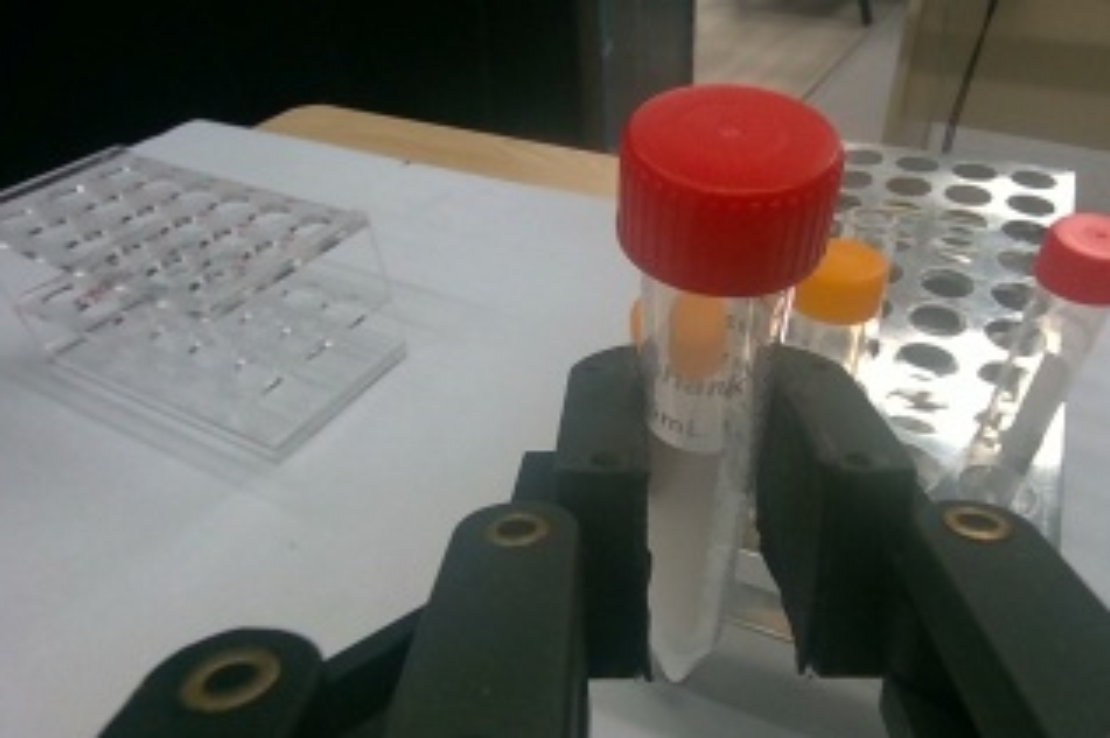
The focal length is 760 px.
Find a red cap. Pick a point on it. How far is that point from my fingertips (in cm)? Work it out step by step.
Where the fingertips would meet: at (707, 463), depth ≈ 11.2 cm
Red cap: at (733, 152), depth ≈ 6.0 cm
Forward = object depth - fingertip depth = 6.0 - 11.2 = -5.2 cm
Right of the fingertips ≈ -0.2 cm
Down from the fingertips ≈ -2.8 cm
Total distance = √(forward² + right² + down²) = √((-5.2)² + (-0.2)² + (-2.8)²) = 5.9 cm
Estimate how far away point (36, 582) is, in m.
0.264
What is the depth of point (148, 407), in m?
0.332
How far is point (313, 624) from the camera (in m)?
0.249
